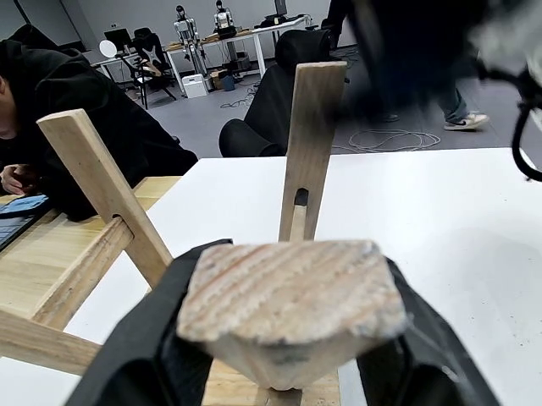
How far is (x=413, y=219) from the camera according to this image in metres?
0.357

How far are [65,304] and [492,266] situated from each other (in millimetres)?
388

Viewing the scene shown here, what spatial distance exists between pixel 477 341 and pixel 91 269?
316mm

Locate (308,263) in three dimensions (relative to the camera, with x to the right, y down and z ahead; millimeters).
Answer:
(8, 10, 64)

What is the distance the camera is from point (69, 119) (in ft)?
0.437

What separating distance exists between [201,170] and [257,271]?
1.721 feet

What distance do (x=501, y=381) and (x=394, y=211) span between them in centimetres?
22.0

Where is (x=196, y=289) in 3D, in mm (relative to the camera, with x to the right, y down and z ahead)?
(-20, 17, 62)

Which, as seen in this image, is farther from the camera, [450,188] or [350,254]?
[450,188]

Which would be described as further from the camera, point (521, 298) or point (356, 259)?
point (521, 298)

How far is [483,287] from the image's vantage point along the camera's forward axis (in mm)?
274

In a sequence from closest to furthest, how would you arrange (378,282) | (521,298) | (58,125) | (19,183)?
(378,282), (58,125), (521,298), (19,183)

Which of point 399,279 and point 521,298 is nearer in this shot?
point 399,279

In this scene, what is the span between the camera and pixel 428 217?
0.357 metres

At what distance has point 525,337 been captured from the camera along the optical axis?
234mm

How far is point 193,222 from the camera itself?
41.9cm

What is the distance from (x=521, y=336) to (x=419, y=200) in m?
0.204

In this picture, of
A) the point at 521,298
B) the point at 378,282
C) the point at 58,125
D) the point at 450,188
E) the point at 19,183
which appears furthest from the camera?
the point at 19,183

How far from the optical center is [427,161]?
0.456m

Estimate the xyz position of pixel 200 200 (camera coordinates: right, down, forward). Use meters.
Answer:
(-0.141, -0.040, 0.464)

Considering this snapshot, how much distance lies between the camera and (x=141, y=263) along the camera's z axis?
18.5 centimetres

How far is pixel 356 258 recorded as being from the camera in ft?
0.212

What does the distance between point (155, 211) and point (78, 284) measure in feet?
1.126
